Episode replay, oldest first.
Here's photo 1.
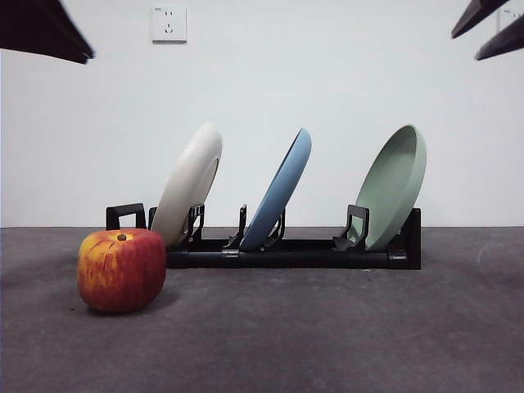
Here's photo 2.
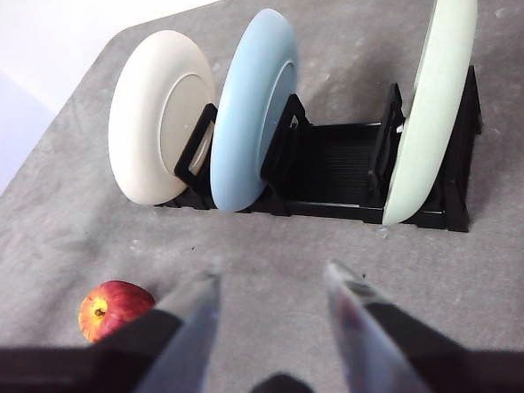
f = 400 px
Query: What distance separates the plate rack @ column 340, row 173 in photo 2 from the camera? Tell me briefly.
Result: The plate rack @ column 340, row 173 in photo 2 sits about 43.3 centimeters away.
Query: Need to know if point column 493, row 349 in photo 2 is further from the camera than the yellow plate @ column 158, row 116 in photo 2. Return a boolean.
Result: false
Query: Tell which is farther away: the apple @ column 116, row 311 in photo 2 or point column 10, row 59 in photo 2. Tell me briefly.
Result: Farther: point column 10, row 59 in photo 2
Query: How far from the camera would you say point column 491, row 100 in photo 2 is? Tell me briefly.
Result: It's 39.3 centimeters away.
